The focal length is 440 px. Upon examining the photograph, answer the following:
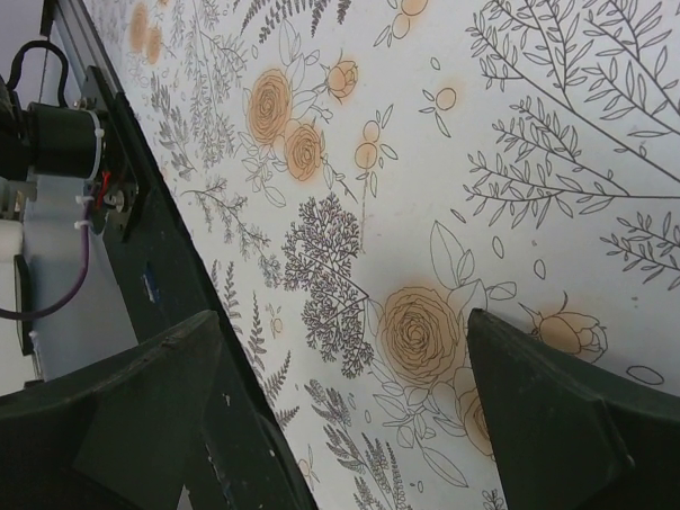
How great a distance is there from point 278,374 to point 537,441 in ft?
0.539

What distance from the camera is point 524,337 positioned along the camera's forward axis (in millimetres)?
113

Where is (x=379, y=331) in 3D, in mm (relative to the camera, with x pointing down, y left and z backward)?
(32, -17, -184)

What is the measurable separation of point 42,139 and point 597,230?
419 millimetres

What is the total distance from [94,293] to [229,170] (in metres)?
0.303

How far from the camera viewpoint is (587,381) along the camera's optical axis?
0.276 feet

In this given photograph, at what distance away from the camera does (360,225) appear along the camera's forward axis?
0.628ft

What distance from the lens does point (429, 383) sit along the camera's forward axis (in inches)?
6.55

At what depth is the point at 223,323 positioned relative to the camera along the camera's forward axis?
285mm

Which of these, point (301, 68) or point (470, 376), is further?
point (301, 68)

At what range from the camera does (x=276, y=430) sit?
0.248m

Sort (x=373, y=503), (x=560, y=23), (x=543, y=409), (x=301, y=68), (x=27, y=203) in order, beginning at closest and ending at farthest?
(x=543, y=409) → (x=560, y=23) → (x=373, y=503) → (x=301, y=68) → (x=27, y=203)

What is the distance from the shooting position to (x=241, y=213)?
261 mm

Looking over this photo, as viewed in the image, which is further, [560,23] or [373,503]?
[373,503]

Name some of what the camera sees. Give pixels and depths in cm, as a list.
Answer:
- countertop (461, 136): 15.6 cm

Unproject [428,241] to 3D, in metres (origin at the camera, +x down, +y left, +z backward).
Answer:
(-0.005, -0.033, -0.166)

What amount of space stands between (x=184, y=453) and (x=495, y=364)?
0.086m

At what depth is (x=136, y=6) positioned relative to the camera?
1.232 feet
